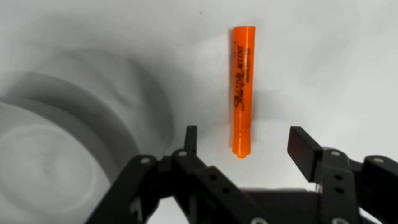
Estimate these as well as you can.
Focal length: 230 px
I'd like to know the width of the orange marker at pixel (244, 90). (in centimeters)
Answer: 1.7 cm
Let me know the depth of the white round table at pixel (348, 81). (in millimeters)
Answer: 219 mm
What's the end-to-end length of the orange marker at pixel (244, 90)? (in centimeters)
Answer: 11.8 cm
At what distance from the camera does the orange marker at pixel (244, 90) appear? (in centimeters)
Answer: 19.8 cm
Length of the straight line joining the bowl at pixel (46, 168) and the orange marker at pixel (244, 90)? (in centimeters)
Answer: 19.6 cm
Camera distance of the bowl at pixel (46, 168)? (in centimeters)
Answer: 21.5 cm
